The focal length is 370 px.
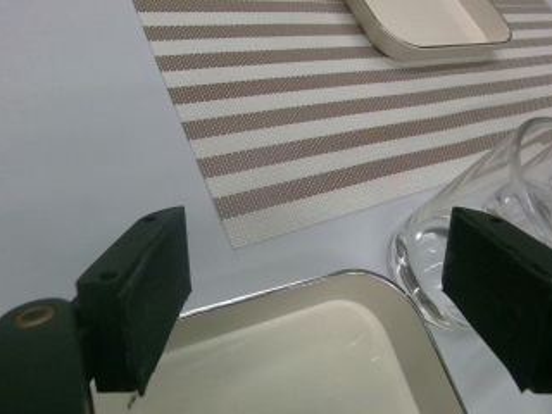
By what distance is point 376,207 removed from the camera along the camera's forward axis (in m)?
0.20

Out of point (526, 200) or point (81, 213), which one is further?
point (81, 213)

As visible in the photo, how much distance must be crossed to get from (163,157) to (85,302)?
0.395 ft

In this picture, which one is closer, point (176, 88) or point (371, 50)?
point (176, 88)

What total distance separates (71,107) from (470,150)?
242 millimetres

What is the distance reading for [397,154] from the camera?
9.00 inches

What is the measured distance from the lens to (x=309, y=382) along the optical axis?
149 mm

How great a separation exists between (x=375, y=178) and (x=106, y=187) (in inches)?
5.54

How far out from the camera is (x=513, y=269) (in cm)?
7.6

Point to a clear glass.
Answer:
(518,181)

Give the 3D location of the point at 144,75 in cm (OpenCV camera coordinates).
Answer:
(-6.9, -6.9, 19.4)

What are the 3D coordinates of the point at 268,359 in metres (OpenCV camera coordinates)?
(-0.003, 0.060, 0.147)

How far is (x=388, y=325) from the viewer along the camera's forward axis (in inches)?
6.34

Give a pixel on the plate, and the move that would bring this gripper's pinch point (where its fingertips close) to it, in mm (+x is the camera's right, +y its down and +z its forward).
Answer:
(302,344), offset (0, 50, 41)

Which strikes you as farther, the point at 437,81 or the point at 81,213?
the point at 437,81

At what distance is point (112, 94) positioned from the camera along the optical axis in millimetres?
183

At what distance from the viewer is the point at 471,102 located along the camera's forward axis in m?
0.28

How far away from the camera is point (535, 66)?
0.34 m

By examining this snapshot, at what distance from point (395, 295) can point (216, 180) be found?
9.6cm
